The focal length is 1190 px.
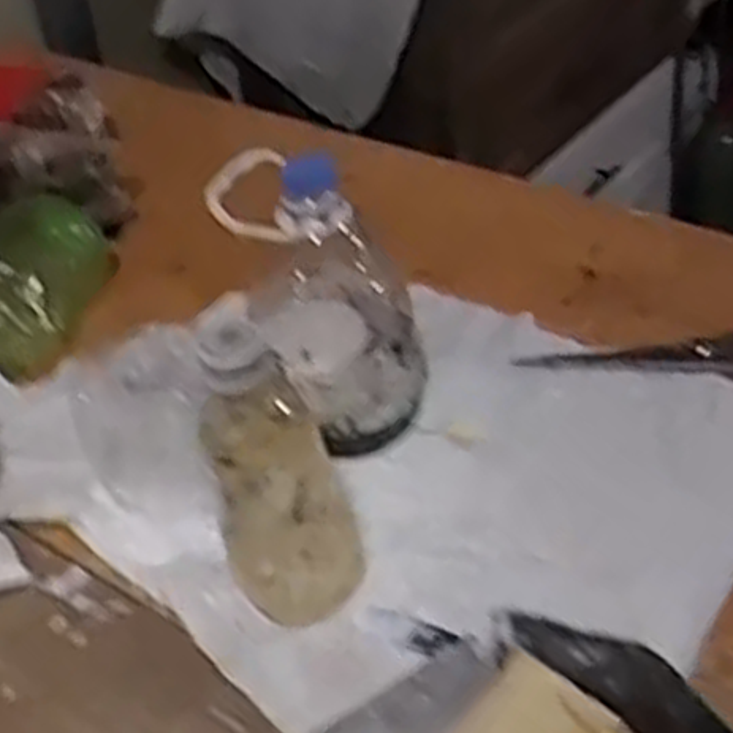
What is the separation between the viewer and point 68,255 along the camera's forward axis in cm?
80.3

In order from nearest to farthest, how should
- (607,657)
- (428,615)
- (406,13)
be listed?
1. (607,657)
2. (428,615)
3. (406,13)

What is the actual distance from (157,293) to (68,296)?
0.256 feet

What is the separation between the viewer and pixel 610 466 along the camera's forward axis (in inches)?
25.84

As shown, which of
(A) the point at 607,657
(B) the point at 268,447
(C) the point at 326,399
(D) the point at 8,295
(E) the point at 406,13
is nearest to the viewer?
(A) the point at 607,657

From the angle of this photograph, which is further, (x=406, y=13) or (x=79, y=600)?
(x=406, y=13)

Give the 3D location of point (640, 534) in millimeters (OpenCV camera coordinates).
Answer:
(142, 87, 630)

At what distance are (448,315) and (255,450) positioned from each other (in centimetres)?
29.4

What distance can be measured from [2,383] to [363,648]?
0.297 m

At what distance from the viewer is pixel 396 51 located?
4.906 feet

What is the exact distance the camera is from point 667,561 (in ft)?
2.013

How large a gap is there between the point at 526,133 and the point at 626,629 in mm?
1112

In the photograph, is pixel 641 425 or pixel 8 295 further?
pixel 8 295

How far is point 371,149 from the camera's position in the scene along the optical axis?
0.925 meters

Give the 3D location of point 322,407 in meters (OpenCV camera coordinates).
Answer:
(-0.025, 0.022, 0.658)

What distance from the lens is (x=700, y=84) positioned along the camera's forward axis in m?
2.372

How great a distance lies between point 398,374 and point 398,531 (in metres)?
0.097

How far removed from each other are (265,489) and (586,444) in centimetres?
21.6

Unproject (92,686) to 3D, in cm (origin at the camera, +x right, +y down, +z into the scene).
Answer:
(-13.2, 15.3, 57.6)

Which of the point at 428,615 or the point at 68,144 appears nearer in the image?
the point at 428,615

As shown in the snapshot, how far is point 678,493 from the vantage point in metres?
0.648

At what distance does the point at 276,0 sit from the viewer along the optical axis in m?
1.517

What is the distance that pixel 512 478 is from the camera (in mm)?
645
